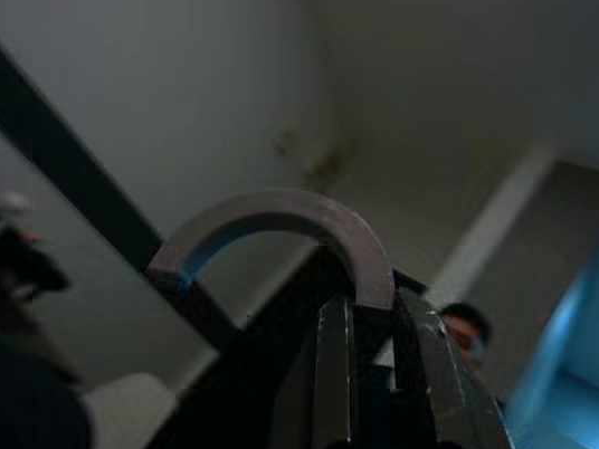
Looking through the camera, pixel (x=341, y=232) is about 11.5 centimeters away.
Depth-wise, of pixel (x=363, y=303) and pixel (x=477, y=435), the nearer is pixel (x=477, y=435).
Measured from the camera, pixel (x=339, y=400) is 7.1 centimeters away.
